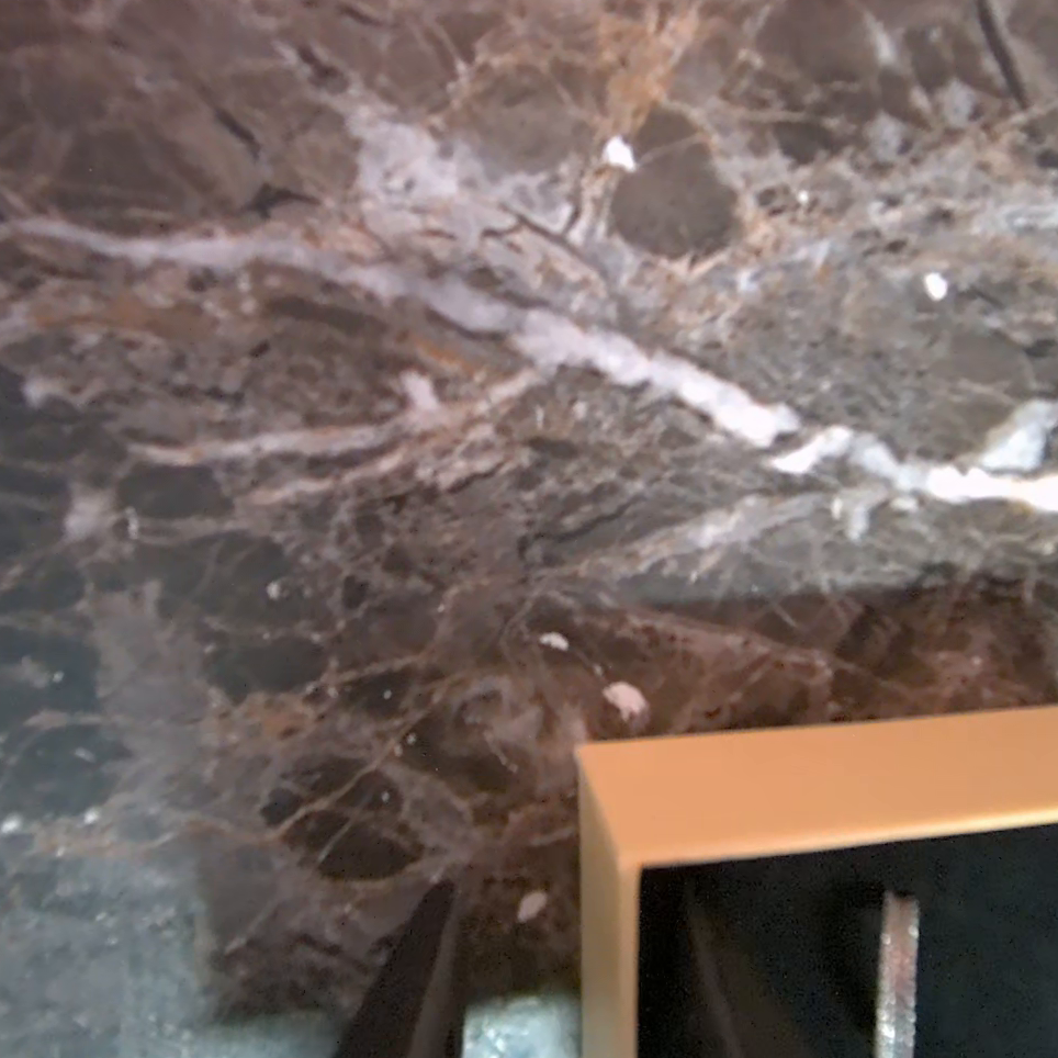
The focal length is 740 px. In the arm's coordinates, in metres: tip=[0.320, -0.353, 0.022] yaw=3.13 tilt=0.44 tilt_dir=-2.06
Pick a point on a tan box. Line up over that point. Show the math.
Tan box: at (708, 798)
Spot straight below the gripper: (562, 919)
Offset right in the picture ~ 0.015 m
Offset up in the picture ~ 0.019 m
Picture right, in the arm's axes = (cos(yaw), sin(yaw)) = (cos(3.13), sin(3.13)) = (-1.000, 0.012)
Picture up, in the arm's axes = (-sin(yaw), cos(yaw)) = (-0.012, -1.000)
Move = offset right * picture right + offset up * picture up = 0.015 * (-1.000, 0.012) + 0.019 * (-0.012, -1.000) = (-0.015, -0.019) m
Target = tip + move = (0.320, -0.353) + (-0.015, -0.019) = (0.305, -0.372) m
Distance to move = sqrt((-0.015)**2 + (-0.019)**2) = 0.024 m
Lined up before moving (within 0.02 m)? 0.024 >= 0.02, so no
